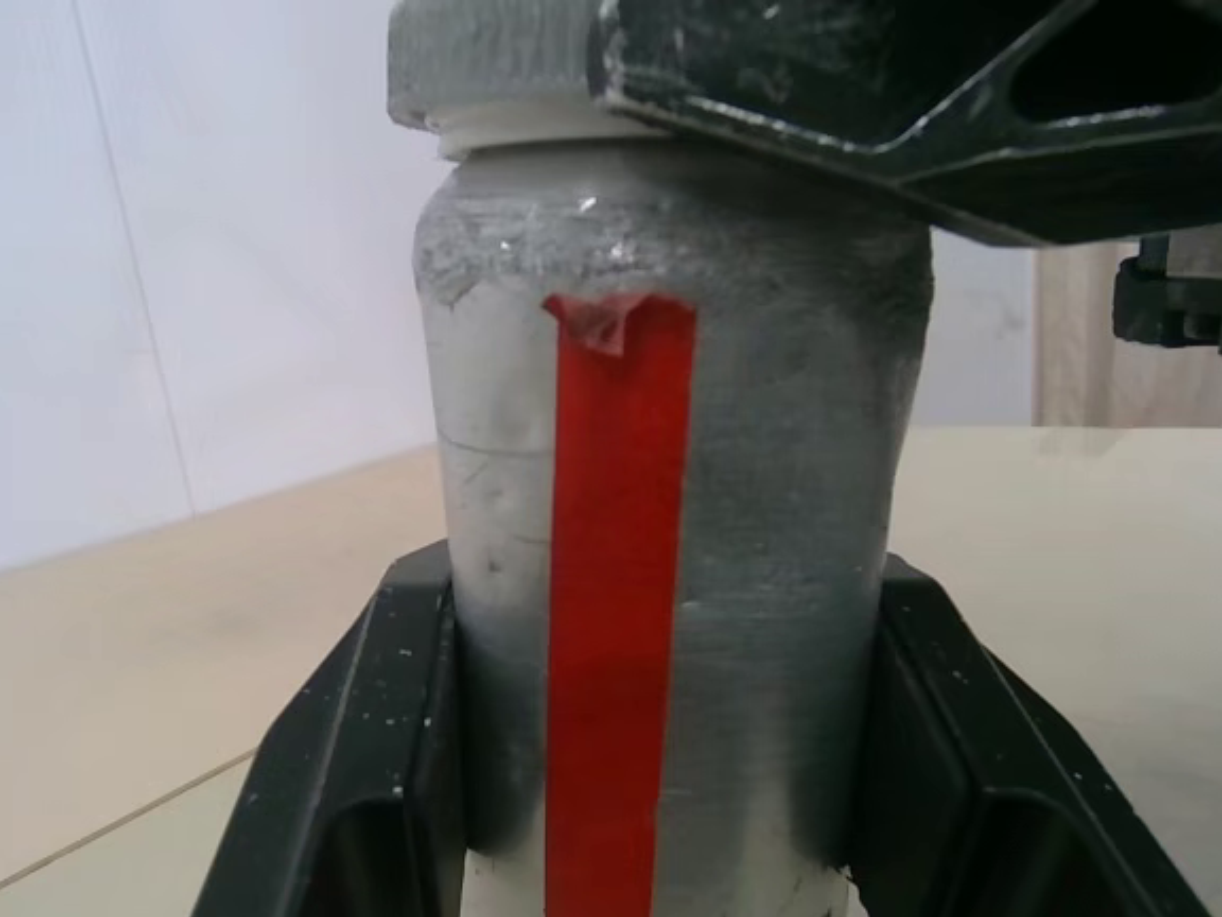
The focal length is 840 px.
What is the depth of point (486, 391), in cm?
6.3
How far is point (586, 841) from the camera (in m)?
0.071
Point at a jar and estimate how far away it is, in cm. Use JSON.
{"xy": [673, 529], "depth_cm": 6.1}
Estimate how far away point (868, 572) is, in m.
0.068
